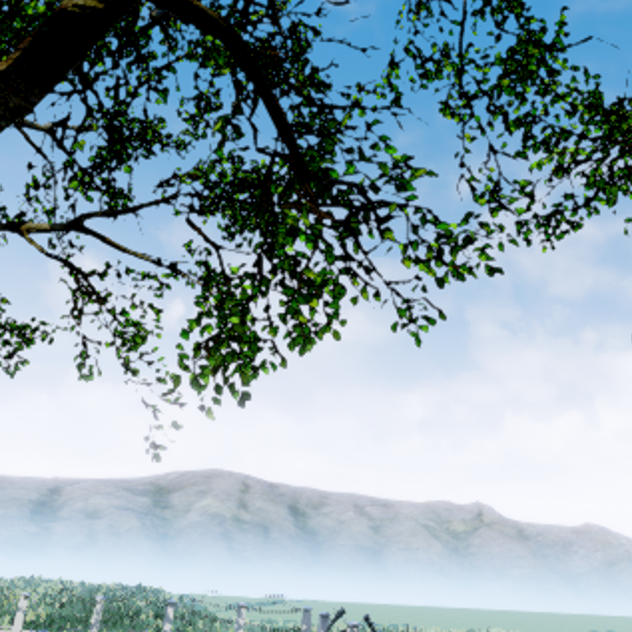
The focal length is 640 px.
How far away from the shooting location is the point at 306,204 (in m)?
9.10

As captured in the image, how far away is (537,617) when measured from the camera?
67.9 m

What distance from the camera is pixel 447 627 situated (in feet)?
172

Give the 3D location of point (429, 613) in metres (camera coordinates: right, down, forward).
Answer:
(11.40, 28.32, 62.97)

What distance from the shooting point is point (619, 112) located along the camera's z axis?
650 inches

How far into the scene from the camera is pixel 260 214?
9754 mm

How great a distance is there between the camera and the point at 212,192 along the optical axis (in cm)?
2611

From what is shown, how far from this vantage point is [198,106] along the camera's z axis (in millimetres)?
21135

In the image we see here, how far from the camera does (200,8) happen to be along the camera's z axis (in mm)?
6410

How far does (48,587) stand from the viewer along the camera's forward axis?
51901 mm
